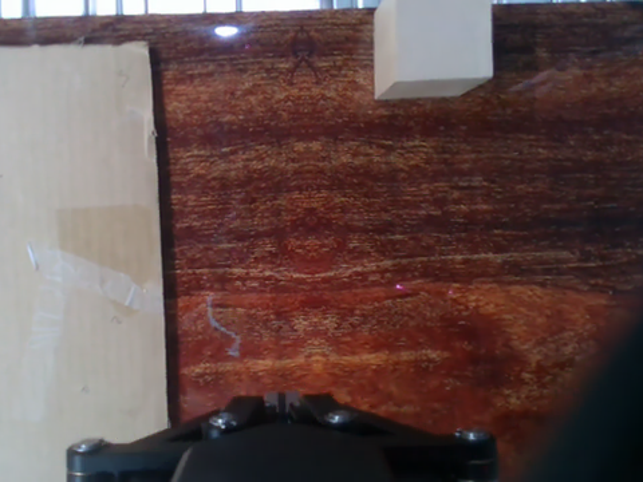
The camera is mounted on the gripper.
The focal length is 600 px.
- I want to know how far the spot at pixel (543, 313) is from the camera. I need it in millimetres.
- I'd estimate 443 mm.
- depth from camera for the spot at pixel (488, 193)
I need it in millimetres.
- Approximately 434 mm.
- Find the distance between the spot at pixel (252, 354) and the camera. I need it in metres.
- Roughly 0.418 m.
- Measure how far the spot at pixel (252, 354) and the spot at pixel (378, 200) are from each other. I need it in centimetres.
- Looks like 13.9 cm.
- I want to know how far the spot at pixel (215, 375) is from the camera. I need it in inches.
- It's about 16.4 in away.
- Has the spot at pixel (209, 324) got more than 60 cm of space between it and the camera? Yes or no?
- No.
